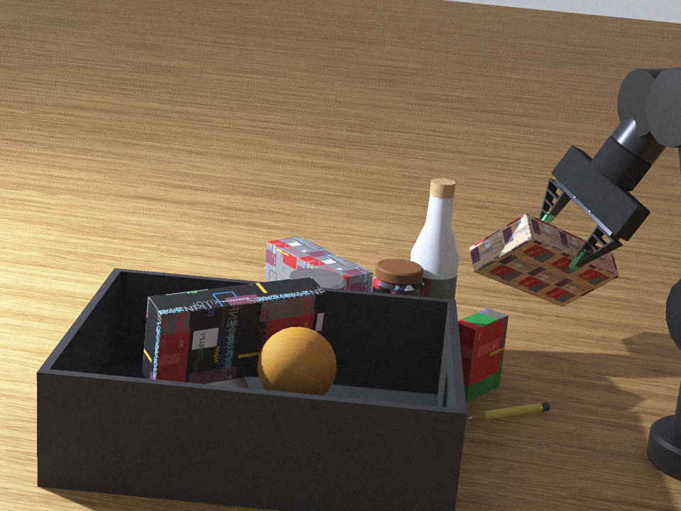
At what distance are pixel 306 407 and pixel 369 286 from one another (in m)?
0.455

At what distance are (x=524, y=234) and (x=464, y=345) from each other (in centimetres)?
16.4

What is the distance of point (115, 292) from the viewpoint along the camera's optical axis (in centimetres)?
135.3

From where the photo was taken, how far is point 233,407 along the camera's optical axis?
1094 mm

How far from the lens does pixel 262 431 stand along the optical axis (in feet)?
3.610

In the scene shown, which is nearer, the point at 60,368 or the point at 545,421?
the point at 60,368

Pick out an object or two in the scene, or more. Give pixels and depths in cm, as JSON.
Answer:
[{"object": "box", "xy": [482, 351], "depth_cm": 138.2}]

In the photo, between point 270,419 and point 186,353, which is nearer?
point 270,419

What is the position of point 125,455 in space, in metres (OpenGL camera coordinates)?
(-0.203, -0.190, -1.117)

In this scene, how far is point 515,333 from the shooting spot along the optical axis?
1609 mm

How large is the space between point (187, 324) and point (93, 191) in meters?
0.985

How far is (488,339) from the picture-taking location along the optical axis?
4.542 ft

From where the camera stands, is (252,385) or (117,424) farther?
(252,385)

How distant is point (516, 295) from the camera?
1.753m

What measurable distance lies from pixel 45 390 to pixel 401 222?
105.4 cm

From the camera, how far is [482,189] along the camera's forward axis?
7.629 ft

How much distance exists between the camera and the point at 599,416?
4.526ft

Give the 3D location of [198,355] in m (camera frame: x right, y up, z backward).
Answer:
(-0.144, -0.102, -1.197)
